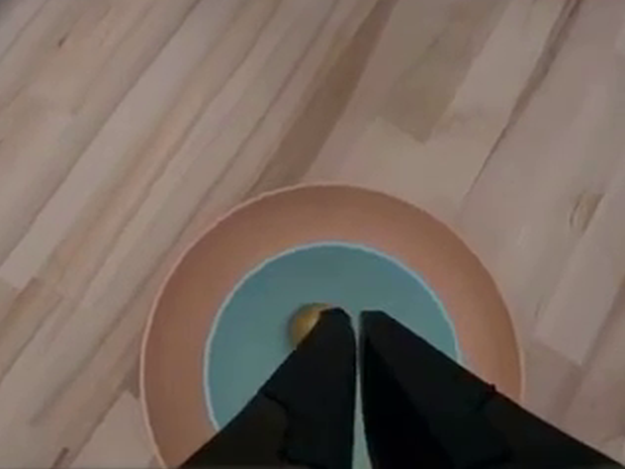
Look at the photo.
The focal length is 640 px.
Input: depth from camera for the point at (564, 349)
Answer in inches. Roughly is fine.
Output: roughly 19 inches
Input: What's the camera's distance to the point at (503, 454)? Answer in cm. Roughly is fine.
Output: roughly 6 centimeters
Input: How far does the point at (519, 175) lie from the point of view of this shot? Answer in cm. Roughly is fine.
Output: roughly 50 centimeters
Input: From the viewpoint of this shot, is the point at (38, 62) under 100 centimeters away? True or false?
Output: true
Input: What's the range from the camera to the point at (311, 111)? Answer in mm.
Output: roughly 494 millimeters
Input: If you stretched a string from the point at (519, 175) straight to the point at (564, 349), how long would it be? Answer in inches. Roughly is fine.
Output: roughly 5 inches
